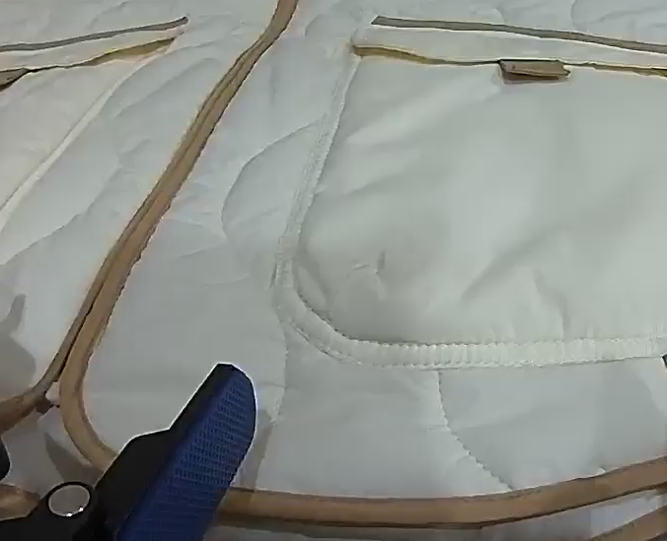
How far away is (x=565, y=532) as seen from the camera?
12.7cm

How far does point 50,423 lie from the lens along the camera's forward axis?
0.16 meters

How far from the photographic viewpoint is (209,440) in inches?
4.20

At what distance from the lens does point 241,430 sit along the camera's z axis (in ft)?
0.39

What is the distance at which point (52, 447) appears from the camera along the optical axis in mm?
153

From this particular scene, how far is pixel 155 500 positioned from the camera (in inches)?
3.41

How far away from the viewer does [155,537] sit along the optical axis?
8.5 cm
